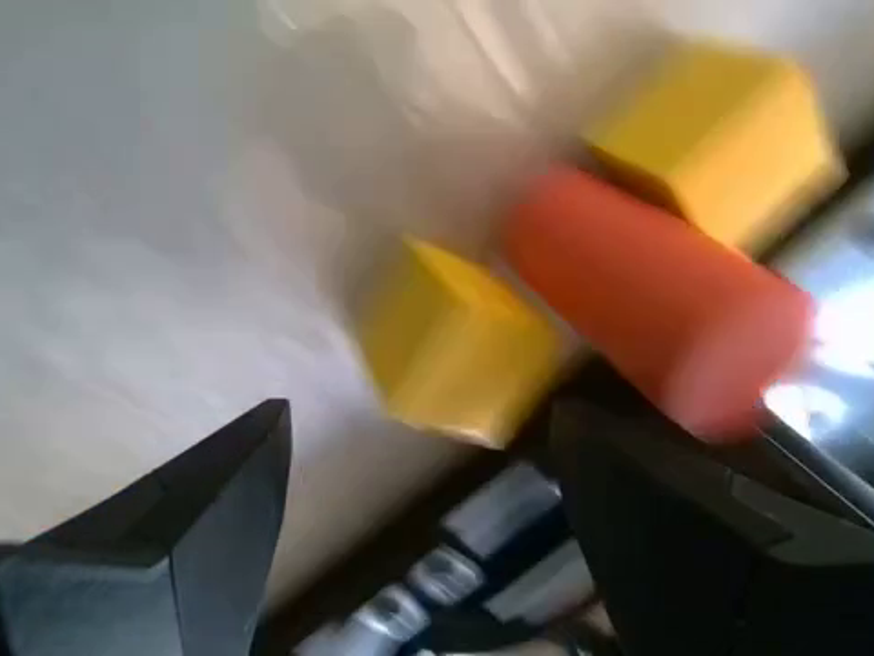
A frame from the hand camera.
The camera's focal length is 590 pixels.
A curtain drawn across the picture starting from the left side would cover which first, the yellow block @ (456, 347) or the red cylinder @ (656, 299)? Answer: the yellow block
Sweeping your eyes left to right across the picture, which one do you see second, the yellow block @ (456, 347) or the red cylinder @ (656, 299)? Answer: the red cylinder
